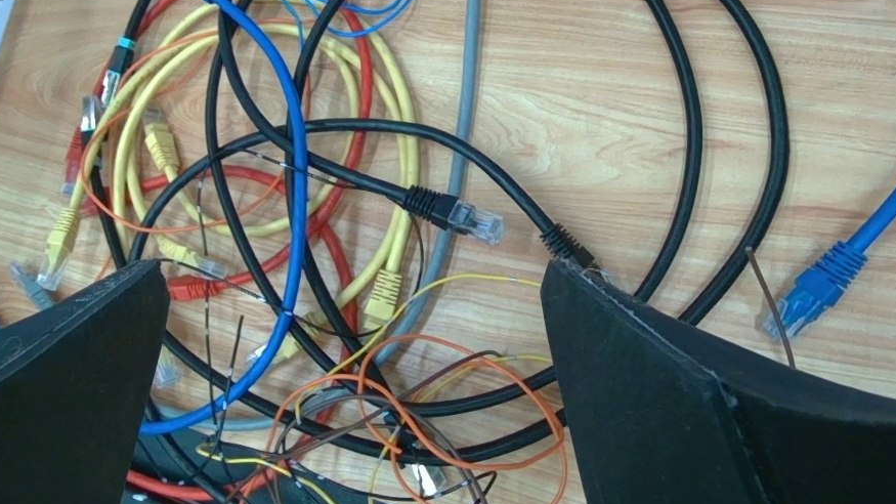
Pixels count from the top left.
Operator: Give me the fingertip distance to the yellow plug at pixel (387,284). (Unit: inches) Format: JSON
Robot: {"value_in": 6.2}
